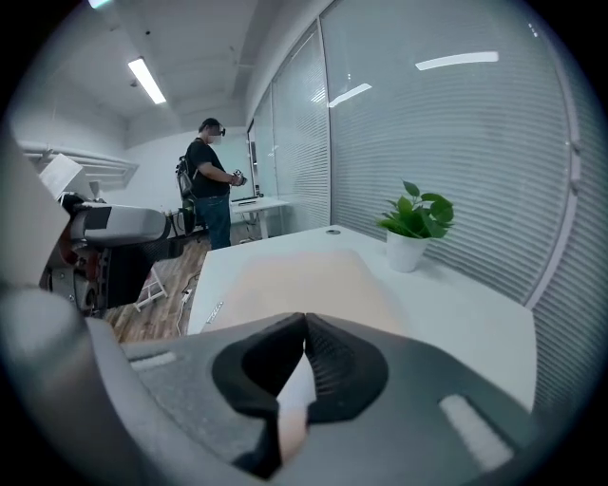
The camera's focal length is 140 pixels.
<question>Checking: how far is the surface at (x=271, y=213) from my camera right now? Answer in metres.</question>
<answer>2.303 metres</answer>
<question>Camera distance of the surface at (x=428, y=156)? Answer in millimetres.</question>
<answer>376 millimetres</answer>
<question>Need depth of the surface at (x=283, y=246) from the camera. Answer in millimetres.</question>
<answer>511 millimetres</answer>
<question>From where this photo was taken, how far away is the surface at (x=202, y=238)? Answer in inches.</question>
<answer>114.8 inches</answer>
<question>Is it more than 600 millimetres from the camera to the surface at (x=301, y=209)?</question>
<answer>yep</answer>
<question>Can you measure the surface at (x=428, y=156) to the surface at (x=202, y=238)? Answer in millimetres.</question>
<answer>3809 millimetres</answer>
